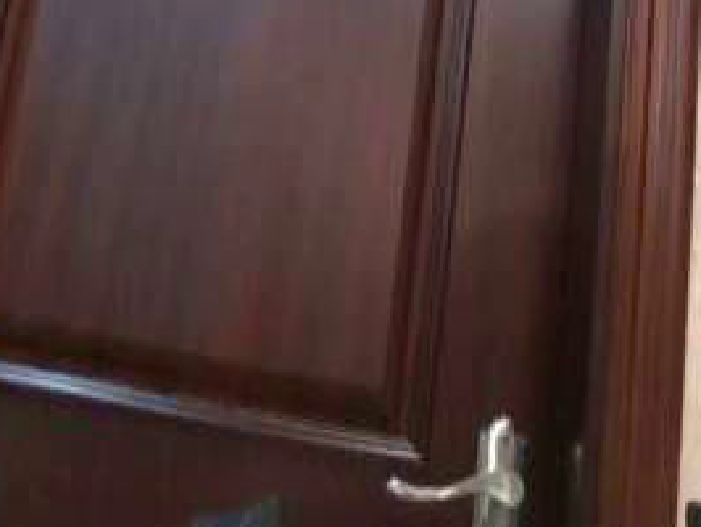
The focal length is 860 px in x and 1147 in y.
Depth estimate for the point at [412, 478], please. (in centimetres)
The camera is 76.2 centimetres from the point at [412, 478].

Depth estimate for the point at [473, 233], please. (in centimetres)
The camera is 79.8 centimetres from the point at [473, 233].

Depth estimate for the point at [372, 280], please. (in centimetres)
The camera is 78.8 centimetres from the point at [372, 280].

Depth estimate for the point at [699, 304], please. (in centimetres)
The camera is 69.8 centimetres from the point at [699, 304].

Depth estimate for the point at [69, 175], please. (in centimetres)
The camera is 78.9 centimetres from the point at [69, 175].

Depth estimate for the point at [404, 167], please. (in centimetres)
The camera is 80.5 centimetres from the point at [404, 167].

